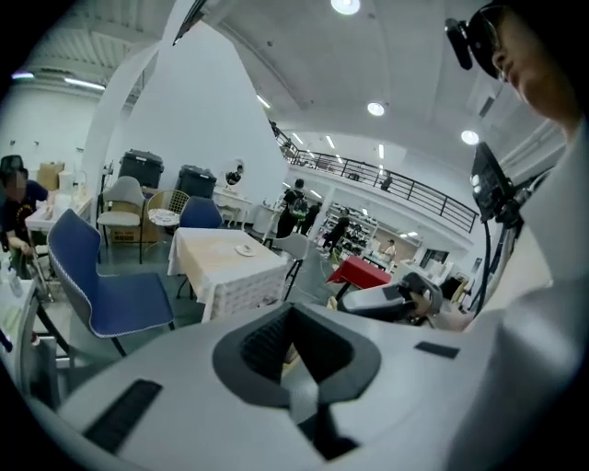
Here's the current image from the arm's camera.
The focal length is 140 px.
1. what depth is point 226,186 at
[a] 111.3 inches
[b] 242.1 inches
[a]
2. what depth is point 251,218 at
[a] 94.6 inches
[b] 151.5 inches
[b]
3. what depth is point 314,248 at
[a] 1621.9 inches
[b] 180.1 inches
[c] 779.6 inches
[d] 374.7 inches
[b]
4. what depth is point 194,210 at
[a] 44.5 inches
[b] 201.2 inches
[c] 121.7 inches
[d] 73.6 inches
[a]
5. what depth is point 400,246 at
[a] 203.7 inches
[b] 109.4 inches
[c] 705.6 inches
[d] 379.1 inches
[a]
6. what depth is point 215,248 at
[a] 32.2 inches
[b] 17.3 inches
[a]
